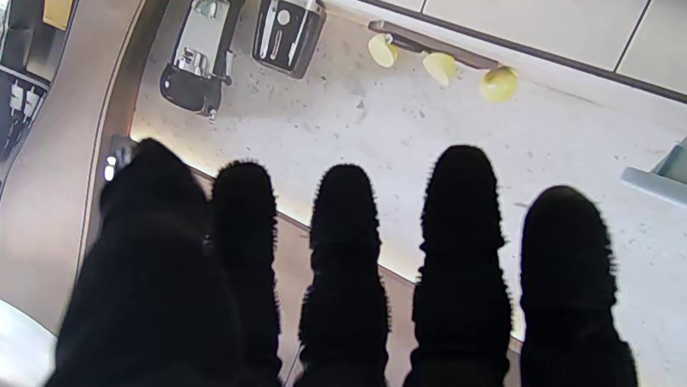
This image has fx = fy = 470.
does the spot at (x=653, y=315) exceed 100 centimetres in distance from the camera no
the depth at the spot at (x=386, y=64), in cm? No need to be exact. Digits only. 63
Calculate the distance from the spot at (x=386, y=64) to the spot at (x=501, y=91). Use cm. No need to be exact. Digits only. 15
